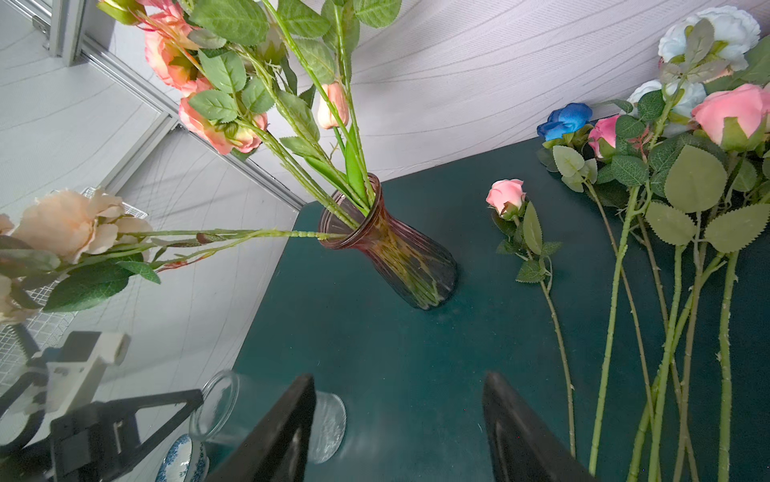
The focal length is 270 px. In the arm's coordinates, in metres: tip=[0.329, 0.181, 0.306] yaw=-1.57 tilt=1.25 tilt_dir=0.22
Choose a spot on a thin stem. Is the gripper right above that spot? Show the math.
Thin stem: at (680, 248)
Where the gripper would land: (552, 447)
Error right in the image ≈ 0.182 m
Error up in the image ≈ 0.147 m
Image right, in the arm's axes = (cos(yaw), sin(yaw)) = (cos(-1.57), sin(-1.57)) = (0.001, -1.000)
Image up, in the arm's axes = (-sin(yaw), cos(yaw)) = (1.000, 0.001)
Move = error right × image right + error up × image up = 0.182 × (0.001, -1.000) + 0.147 × (1.000, 0.001) = (0.147, -0.182) m
New position = tip + move = (0.329, 0.181) + (0.147, -0.182) = (0.476, -0.001) m
Length of the move = √(0.147² + (-0.182)²) = 0.234 m
Lined up (within 0.02 m)? 0.234 ≥ 0.02, so no
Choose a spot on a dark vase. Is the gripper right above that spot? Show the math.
Dark vase: at (413, 262)
Where the gripper would land: (552, 447)
Error right in the image ≈ -0.091 m
Error up in the image ≈ 0.191 m
Image right, in the arm's axes = (cos(yaw), sin(yaw)) = (cos(-1.57), sin(-1.57)) = (0.001, -1.000)
Image up, in the arm's axes = (-sin(yaw), cos(yaw)) = (1.000, 0.001)
Move = error right × image right + error up × image up = -0.091 × (0.001, -1.000) + 0.191 × (1.000, 0.001) = (0.191, 0.091) m
New position = tip + move = (0.329, 0.181) + (0.191, 0.091) = (0.520, 0.272) m
Length of the move = √(0.191² + 0.091²) = 0.212 m
Lined up (within 0.02 m)? 0.212 ≥ 0.02, so no
